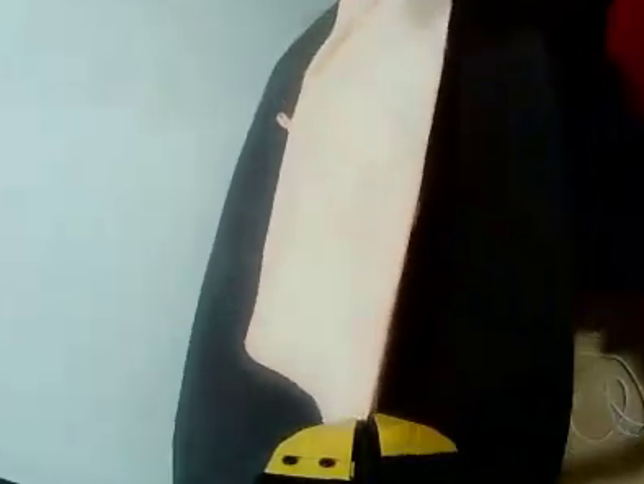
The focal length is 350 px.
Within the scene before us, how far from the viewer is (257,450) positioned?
1.109ft

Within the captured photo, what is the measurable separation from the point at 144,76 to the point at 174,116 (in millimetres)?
139

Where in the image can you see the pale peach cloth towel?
(352,200)

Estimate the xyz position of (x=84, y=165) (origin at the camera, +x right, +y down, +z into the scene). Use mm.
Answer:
(-504, -166, 592)

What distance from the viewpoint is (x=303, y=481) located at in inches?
2.83

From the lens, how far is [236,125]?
82.4cm

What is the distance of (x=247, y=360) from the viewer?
1.383ft

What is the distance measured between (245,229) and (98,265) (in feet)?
1.085

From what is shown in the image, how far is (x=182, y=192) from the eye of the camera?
0.726 m

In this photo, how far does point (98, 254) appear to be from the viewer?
23.52 inches

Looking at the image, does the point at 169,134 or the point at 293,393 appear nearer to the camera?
the point at 293,393

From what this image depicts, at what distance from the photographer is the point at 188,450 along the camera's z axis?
527 millimetres

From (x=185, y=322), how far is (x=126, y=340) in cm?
13.8

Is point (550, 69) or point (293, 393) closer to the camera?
point (550, 69)

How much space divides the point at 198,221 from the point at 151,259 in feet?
0.451

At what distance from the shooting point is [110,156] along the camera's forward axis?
63.1cm

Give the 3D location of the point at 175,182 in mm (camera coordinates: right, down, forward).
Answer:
(-328, -135, 719)

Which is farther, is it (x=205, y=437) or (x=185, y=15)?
(x=185, y=15)
